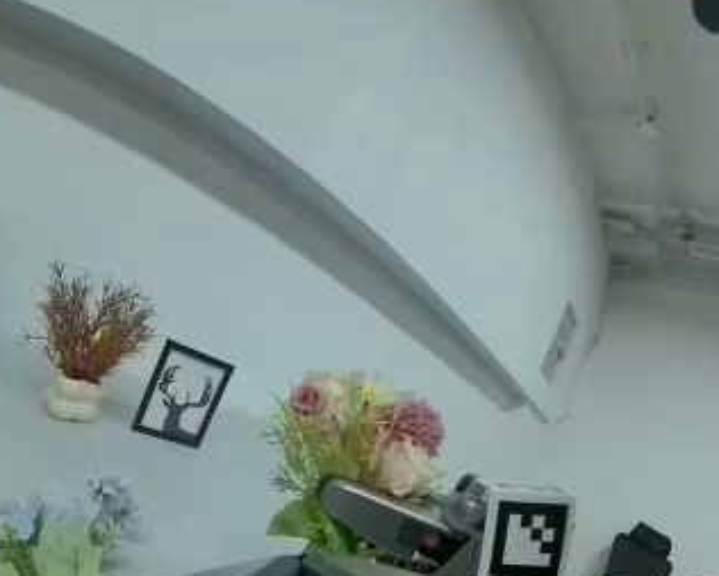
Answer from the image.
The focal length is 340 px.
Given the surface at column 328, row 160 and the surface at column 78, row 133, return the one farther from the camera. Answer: the surface at column 328, row 160
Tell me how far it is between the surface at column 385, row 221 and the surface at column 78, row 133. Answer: 89.0 cm
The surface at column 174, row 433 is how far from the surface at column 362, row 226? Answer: 81.3 cm
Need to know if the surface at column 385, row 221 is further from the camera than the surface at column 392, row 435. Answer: yep
